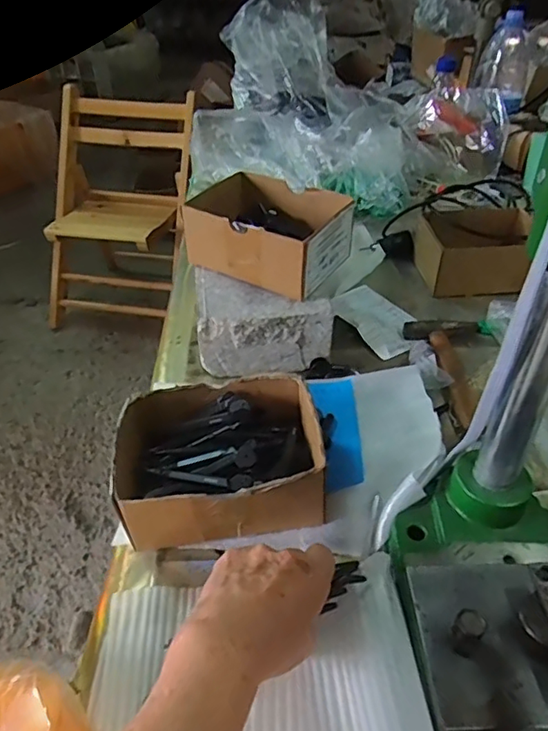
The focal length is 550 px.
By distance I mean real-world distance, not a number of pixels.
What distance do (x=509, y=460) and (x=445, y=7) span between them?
6.179ft

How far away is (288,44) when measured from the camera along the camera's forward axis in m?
1.132

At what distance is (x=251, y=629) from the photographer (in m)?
0.296

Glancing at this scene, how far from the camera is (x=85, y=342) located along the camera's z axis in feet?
4.930

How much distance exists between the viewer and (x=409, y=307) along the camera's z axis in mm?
731

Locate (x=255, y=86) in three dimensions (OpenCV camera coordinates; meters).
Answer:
(-0.039, -0.598, 1.178)

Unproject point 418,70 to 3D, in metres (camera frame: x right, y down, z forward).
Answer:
(0.516, -1.053, 1.962)

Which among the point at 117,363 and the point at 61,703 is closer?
the point at 61,703

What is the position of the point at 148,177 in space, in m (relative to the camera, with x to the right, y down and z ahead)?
(-0.489, -0.734, 2.146)

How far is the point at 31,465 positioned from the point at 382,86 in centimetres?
195.8

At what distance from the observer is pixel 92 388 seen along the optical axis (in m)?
1.364

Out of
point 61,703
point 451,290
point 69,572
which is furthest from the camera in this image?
point 69,572

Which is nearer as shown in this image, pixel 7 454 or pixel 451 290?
pixel 451 290

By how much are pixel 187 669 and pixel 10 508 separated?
97.9cm

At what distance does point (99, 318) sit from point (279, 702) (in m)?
1.411

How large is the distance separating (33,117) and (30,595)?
6.957 ft

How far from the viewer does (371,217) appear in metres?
0.887

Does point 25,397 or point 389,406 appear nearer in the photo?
point 389,406

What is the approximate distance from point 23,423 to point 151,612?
0.995 meters

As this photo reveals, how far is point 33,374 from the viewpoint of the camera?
139.4cm

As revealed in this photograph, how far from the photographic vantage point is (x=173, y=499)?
0.400 m

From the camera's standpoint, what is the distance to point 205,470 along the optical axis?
0.448 meters

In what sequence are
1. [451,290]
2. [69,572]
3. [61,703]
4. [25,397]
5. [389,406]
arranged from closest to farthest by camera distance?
[61,703], [389,406], [451,290], [69,572], [25,397]
